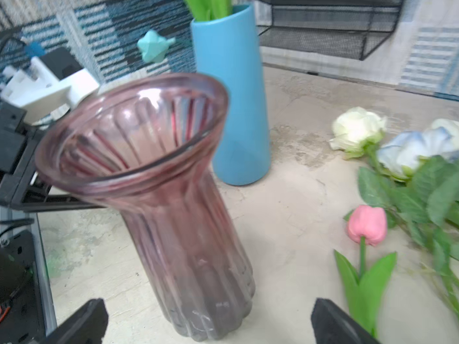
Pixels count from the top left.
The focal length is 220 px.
Work out how far the gripper fingertips are from the pink tulip. Report lengths in m. Answer in JSON. -> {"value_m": 0.24}
